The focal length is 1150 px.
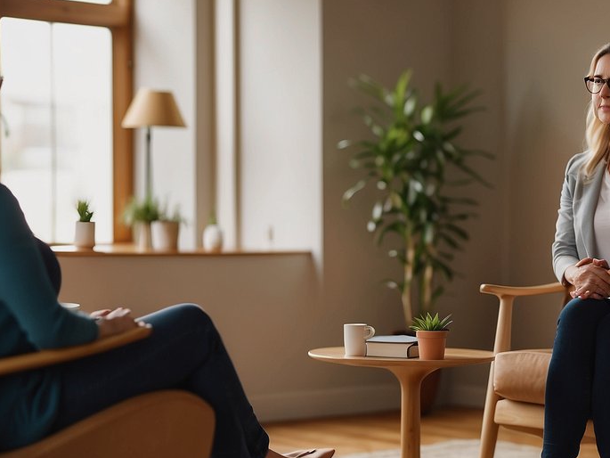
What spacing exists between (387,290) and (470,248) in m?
0.46

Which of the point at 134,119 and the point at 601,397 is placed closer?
the point at 601,397

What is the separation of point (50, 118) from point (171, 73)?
64cm

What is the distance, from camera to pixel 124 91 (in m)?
5.97

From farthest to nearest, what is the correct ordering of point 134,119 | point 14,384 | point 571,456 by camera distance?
point 134,119
point 571,456
point 14,384

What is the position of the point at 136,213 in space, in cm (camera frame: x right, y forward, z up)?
(-78, 529, 7)

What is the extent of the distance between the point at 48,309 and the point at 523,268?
3739 mm

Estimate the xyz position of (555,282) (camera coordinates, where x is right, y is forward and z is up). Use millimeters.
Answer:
(1167, 5338, -247)

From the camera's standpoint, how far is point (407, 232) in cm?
525

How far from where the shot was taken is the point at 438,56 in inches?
225

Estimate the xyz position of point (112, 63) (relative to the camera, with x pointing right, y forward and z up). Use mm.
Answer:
(-995, 5958, 854)

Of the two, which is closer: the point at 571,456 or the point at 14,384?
the point at 14,384

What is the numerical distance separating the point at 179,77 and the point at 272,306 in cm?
130

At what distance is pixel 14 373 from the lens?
210 centimetres

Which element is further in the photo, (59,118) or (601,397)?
(59,118)

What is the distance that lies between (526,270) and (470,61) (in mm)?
1080

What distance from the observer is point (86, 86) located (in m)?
5.87

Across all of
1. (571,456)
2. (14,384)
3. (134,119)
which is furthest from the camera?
(134,119)

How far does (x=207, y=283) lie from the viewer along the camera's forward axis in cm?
510

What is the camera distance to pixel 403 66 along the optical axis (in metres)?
5.57

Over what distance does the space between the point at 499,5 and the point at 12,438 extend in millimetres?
4065

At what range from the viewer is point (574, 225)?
327 cm

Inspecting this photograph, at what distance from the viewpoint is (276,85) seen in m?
5.46
